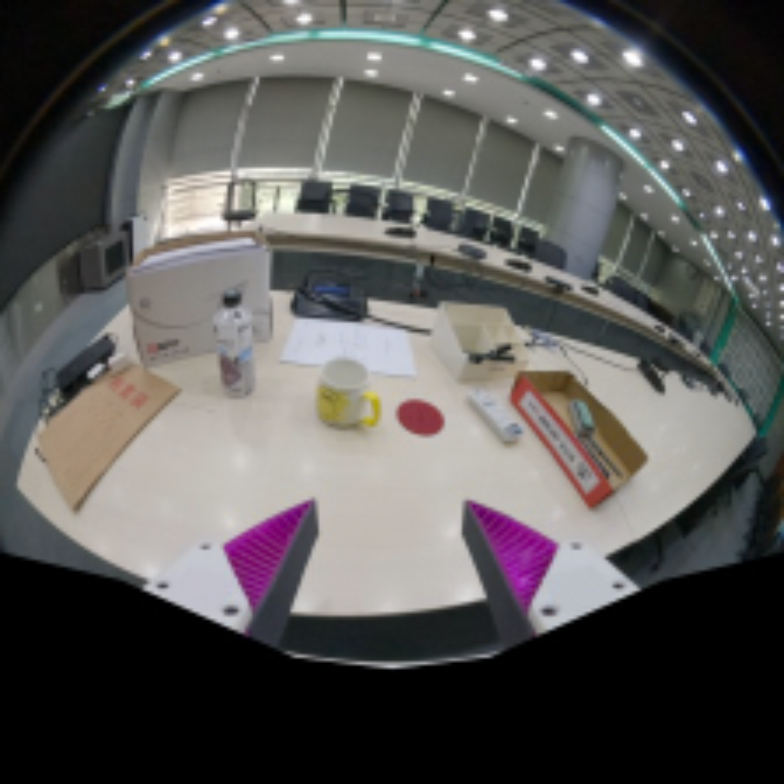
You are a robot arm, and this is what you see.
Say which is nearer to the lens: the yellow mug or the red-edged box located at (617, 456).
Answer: the yellow mug
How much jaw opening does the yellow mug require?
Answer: approximately 0.09 metres
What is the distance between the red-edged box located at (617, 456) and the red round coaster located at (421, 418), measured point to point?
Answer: approximately 0.51 metres
